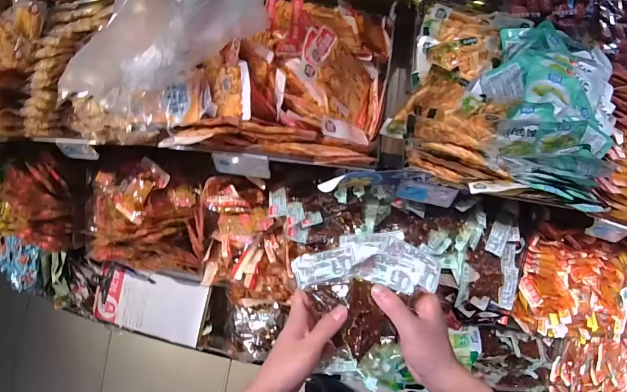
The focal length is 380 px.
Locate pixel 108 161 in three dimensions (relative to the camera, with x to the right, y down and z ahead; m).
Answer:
(-0.426, -0.082, 0.701)

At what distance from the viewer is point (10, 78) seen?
494mm

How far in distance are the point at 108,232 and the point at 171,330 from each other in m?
0.286

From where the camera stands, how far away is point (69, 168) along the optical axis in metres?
0.683

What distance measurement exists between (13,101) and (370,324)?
2.232 ft

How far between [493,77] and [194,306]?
2.535 feet

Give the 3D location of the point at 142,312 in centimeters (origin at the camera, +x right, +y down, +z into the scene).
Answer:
(-41.4, 27.4, 80.9)

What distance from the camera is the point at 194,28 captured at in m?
0.434

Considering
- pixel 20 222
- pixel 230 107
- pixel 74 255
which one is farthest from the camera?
pixel 74 255

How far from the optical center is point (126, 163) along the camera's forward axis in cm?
70.1

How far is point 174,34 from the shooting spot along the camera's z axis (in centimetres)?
42.6

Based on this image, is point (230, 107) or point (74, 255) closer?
point (230, 107)

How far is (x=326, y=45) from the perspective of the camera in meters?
0.430

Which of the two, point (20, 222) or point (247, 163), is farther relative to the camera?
point (20, 222)

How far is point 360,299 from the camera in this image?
1.226 ft

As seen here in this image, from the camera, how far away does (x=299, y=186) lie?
2.065ft

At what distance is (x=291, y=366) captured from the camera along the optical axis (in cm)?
34.9

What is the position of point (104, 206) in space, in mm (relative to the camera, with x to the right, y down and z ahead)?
(-429, 14, 686)

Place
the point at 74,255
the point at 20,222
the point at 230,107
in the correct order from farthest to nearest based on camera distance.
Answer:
the point at 74,255
the point at 20,222
the point at 230,107

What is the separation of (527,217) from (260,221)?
0.487 m

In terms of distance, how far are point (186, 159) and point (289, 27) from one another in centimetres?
33.1

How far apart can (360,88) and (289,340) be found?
317 millimetres

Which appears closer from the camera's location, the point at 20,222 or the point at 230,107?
the point at 230,107
